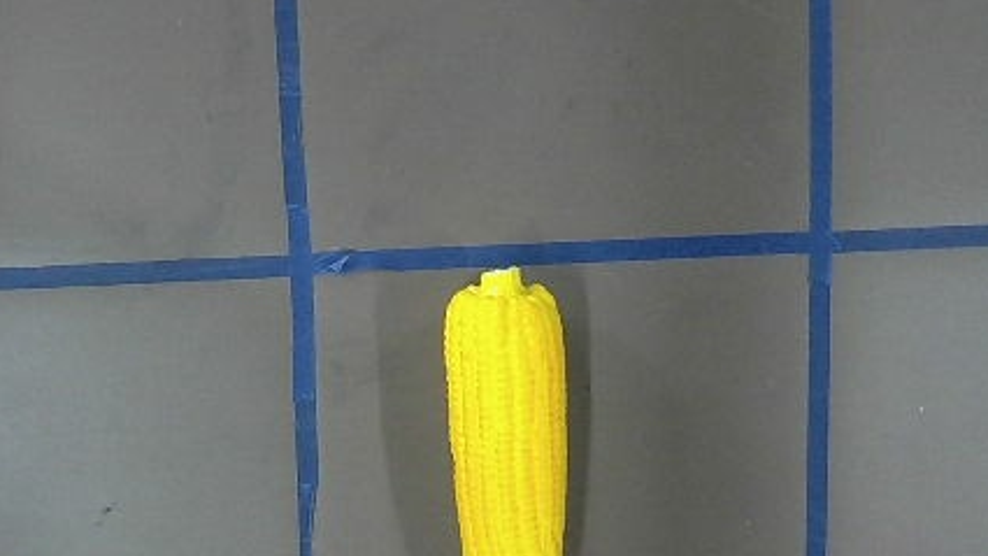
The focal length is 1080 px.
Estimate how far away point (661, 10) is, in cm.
47.5
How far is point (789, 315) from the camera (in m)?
0.492
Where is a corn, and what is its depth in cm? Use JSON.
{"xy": [505, 352], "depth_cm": 44.8}
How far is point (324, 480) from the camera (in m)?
0.496
